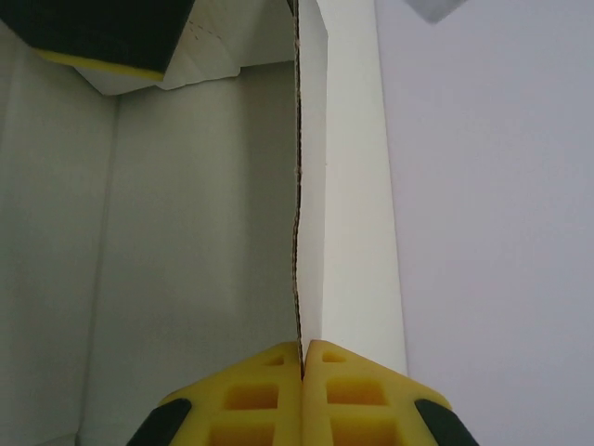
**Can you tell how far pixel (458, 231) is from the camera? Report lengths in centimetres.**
49.4 centimetres.

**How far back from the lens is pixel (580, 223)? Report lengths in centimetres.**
42.3 centimetres.

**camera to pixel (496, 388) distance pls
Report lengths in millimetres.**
500 millimetres.

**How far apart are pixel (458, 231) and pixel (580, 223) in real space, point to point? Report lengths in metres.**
0.135 metres.

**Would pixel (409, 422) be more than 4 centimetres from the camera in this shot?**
Yes.

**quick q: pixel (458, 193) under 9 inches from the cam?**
No.

